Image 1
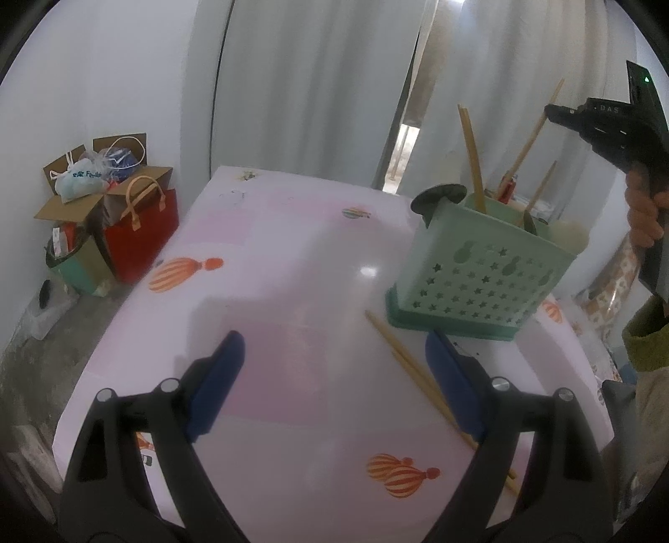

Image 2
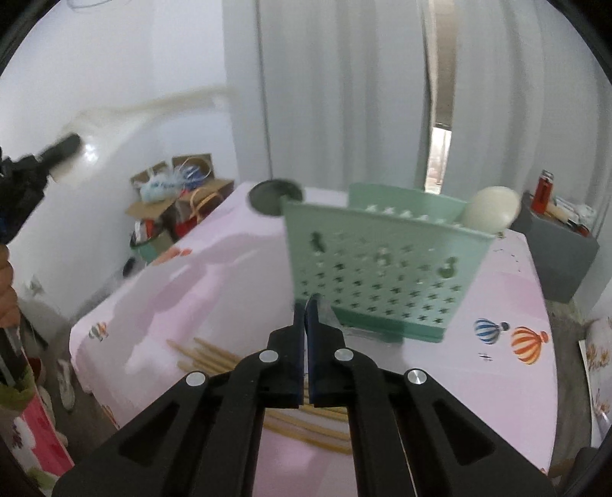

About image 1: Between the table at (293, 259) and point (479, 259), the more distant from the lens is the table at (293, 259).
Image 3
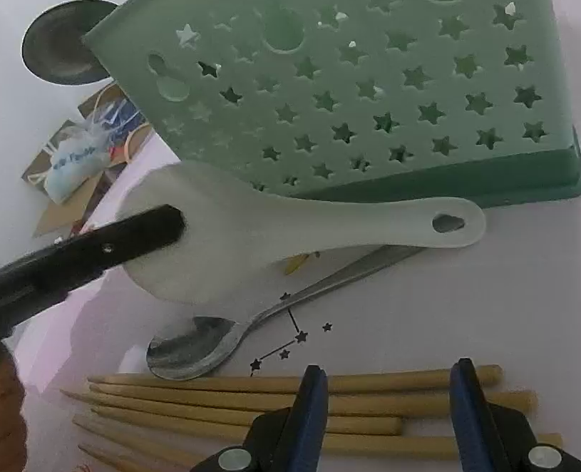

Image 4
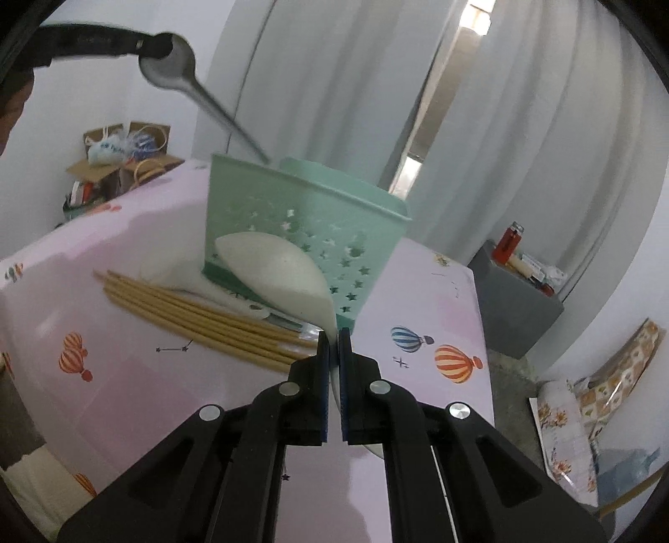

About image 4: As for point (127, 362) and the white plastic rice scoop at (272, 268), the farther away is point (127, 362).
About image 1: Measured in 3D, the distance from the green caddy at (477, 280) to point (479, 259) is 1 in.
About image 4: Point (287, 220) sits 8 in from the camera.
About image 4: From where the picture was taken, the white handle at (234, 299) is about 10 in away.
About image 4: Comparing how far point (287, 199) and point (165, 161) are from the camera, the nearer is point (287, 199).
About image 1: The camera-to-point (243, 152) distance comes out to 42 in.
